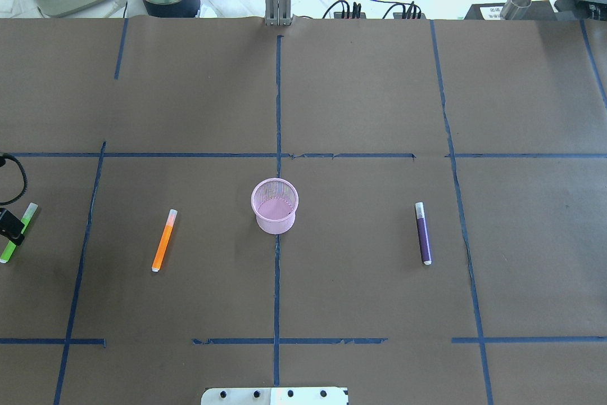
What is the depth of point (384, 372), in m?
0.738
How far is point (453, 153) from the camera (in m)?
0.903
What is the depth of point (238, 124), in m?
0.931
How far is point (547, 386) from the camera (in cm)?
73.4
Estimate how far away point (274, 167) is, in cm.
88.8
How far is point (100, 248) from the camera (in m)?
0.821
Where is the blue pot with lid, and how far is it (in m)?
(163, 8), 1.096 m
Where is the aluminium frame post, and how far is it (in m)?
(277, 12), 0.989 m
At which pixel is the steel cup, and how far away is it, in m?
(510, 10), 1.077 m
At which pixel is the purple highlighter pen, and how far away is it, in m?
(424, 239), 0.826 m
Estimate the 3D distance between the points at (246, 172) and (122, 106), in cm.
34.6
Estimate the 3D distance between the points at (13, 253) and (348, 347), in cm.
70.3
